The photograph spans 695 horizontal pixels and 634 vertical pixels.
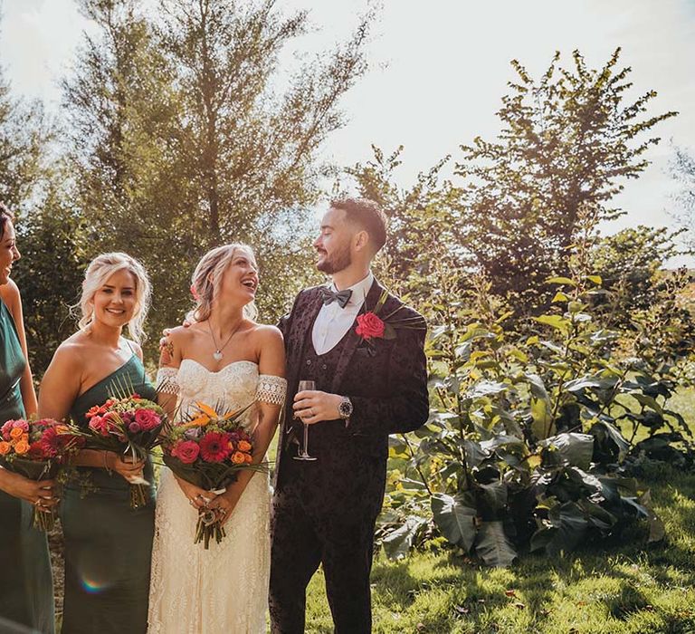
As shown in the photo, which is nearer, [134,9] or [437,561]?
[437,561]

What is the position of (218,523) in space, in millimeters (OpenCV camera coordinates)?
(-524, 841, 2520)

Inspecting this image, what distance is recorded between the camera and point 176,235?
932cm

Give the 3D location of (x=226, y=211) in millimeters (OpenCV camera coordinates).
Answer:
(-1827, -1594, 9367)

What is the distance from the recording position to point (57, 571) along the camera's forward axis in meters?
4.99

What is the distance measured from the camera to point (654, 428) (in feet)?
19.9

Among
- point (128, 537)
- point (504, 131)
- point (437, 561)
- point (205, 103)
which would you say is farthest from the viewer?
point (504, 131)

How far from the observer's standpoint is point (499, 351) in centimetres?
506

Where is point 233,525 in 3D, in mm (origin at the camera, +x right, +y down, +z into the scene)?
(-491, 894, 2656)

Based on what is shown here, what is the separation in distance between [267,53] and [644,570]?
28.4ft

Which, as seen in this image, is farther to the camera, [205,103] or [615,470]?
[205,103]

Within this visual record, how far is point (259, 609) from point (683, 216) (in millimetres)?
24720

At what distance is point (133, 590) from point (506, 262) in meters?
9.49

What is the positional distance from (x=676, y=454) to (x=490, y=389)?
9.44ft

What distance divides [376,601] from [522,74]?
12.2 meters

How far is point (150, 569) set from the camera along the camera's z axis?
269 centimetres

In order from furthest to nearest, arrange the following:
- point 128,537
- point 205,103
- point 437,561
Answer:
1. point 205,103
2. point 437,561
3. point 128,537

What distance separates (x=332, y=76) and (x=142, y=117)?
3067 mm

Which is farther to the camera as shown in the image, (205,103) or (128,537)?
(205,103)

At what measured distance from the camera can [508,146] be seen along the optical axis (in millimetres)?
13359

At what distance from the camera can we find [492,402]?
5.01 m

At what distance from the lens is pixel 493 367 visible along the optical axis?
450 centimetres

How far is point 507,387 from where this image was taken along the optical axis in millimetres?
4340
